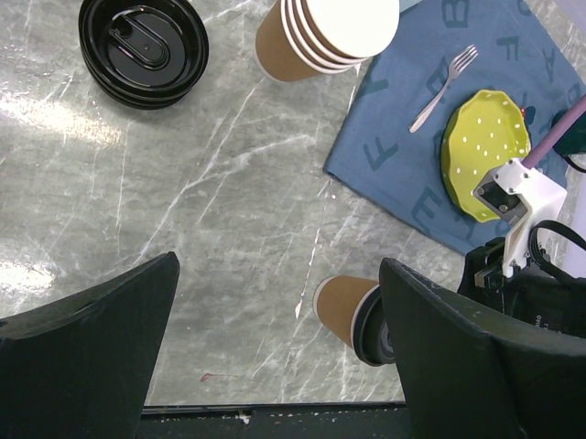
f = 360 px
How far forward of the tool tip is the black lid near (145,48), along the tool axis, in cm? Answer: I'd say 20.0 cm.
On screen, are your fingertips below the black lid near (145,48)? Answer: Yes.
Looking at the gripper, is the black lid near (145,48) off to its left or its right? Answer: My answer: left.
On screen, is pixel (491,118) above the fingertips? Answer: Yes.
